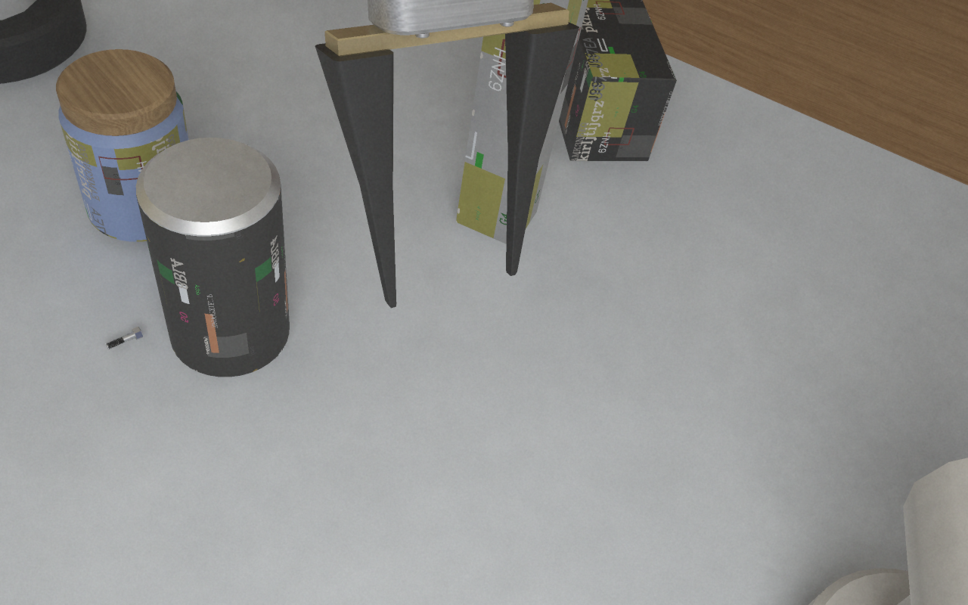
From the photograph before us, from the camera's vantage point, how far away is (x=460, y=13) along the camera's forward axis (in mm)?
313

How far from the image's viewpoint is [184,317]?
45.7cm

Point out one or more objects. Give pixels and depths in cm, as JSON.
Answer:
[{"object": "jar", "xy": [117, 131], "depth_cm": 48.2}, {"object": "bolt", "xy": [126, 338], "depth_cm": 50.1}]

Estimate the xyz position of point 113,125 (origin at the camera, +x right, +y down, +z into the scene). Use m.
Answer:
(-0.198, -0.094, 0.479)

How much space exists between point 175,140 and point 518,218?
0.23 meters

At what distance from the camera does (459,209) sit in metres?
0.59

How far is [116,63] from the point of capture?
50.2cm

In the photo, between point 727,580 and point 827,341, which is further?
point 827,341

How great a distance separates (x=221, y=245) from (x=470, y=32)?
6.36 inches

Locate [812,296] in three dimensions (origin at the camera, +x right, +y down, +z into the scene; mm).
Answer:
(218, -4, 596)

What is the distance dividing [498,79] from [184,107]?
25.8cm

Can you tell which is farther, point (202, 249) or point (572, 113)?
point (572, 113)

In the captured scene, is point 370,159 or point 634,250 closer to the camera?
point 370,159

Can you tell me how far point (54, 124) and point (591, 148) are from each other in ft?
1.21

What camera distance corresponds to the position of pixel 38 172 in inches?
22.74

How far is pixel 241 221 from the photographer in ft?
1.35

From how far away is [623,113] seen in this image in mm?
622

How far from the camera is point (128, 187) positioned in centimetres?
51.0
